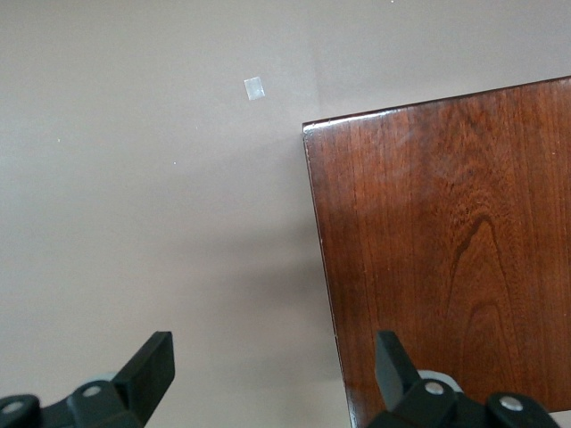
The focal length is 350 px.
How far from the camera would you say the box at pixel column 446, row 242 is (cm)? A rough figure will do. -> ~33 centimetres.
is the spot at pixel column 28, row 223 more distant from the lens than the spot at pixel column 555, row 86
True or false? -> True.
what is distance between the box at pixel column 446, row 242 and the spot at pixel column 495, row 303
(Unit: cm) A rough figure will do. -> ~8 centimetres.
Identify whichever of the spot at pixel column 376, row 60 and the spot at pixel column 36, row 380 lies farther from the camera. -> The spot at pixel column 36, row 380.
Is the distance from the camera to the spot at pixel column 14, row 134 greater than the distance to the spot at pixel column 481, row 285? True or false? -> True.
